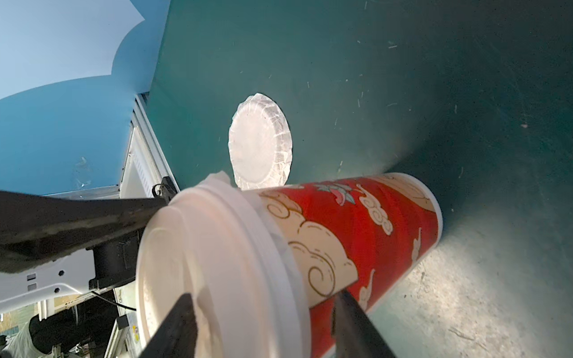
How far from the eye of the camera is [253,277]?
9.8 centimetres

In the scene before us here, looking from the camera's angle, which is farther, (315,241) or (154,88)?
(154,88)

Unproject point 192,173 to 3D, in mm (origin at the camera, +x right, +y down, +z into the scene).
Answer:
(-154, -11, 475)

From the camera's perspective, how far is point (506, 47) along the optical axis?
18.3 cm

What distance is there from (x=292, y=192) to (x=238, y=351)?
0.063 meters

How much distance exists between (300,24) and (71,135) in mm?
579

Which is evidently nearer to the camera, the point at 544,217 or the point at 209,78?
the point at 544,217

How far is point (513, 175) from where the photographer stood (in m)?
0.191

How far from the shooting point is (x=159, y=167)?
0.562 m

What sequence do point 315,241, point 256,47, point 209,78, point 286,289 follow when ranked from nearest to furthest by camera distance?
point 286,289 < point 315,241 < point 256,47 < point 209,78

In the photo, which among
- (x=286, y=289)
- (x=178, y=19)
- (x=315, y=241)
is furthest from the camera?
(x=178, y=19)

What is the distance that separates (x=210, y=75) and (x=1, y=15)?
1.089 ft

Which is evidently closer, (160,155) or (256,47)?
(256,47)

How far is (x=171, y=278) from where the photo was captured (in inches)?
4.67

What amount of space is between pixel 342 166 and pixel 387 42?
3.98 inches

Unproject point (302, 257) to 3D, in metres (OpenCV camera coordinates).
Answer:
(0.005, 0.026, 0.114)

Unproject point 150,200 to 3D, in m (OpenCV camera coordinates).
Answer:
(-0.057, 0.008, 0.121)

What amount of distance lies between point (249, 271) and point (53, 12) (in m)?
0.552

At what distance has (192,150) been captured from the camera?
46.9cm

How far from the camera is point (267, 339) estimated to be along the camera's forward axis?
0.096 m

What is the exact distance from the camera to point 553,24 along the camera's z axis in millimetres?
168

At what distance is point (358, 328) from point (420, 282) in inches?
7.00

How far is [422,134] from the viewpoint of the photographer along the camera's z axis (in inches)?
8.76
